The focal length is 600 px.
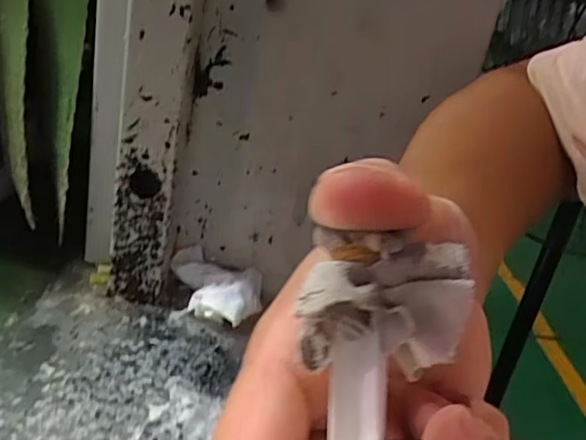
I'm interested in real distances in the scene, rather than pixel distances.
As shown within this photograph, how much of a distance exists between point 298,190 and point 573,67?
0.678 ft

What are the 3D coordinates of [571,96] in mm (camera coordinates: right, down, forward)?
(148, -66, 318)

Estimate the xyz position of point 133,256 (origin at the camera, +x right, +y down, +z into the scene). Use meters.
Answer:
(-0.116, 0.026, 0.434)

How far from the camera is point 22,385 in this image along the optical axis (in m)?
0.350

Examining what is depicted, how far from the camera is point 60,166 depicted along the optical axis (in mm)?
450

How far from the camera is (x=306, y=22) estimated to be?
40.6 cm

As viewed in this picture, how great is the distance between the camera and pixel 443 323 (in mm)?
123

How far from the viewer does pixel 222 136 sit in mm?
437

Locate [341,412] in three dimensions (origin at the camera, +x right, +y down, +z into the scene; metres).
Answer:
(0.010, 0.039, 0.121)

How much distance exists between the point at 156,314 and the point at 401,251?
343mm

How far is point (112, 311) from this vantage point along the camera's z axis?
43.1 centimetres

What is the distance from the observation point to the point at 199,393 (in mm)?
368

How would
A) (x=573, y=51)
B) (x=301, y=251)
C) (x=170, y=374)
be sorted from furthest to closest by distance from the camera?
(x=301, y=251) > (x=170, y=374) > (x=573, y=51)

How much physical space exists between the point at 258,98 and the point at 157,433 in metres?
0.231

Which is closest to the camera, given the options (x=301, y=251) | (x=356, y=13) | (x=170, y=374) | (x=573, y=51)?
(x=573, y=51)

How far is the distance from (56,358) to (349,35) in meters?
0.297

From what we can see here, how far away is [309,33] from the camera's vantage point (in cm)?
41.4

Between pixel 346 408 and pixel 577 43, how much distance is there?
0.297 meters

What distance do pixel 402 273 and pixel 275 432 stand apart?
4.6 centimetres

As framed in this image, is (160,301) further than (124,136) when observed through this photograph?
Yes

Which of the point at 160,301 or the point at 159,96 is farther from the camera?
the point at 160,301

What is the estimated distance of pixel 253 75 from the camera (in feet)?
1.371

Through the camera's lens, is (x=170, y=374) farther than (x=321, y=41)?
No
